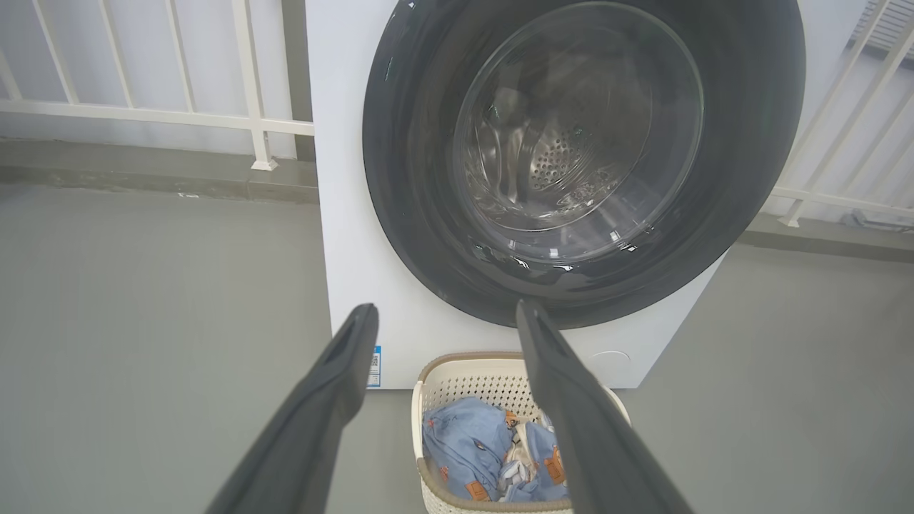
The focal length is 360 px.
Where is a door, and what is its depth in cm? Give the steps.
Pixel: (400, 179)
Endpoints: (364, 164), (783, 164)
Span in the image = 783 - 364 = 419 px
Actual span ≈ 46.9 cm
Distance = focal length × actual span / span in the image = 360 × 46.9 / 419 = 40.3 cm
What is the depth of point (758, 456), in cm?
61.6
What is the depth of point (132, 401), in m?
0.54
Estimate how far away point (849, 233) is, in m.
1.44
